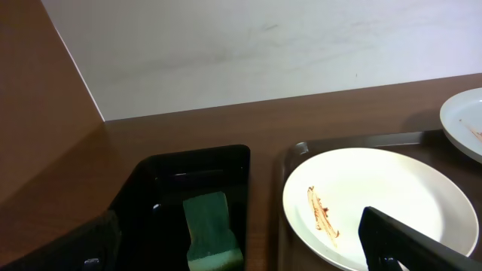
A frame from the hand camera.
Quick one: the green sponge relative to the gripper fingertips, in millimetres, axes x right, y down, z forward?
(-26, 85, 148)
